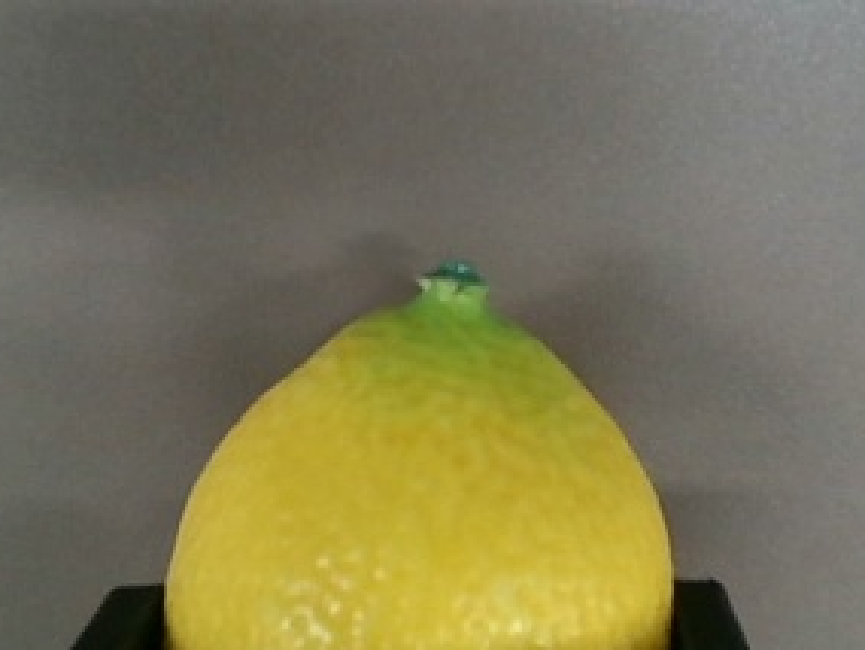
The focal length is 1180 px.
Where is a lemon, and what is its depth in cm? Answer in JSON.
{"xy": [417, 587], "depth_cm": 12.2}
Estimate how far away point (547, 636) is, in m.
0.12
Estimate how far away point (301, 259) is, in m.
0.16
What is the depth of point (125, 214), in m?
0.16
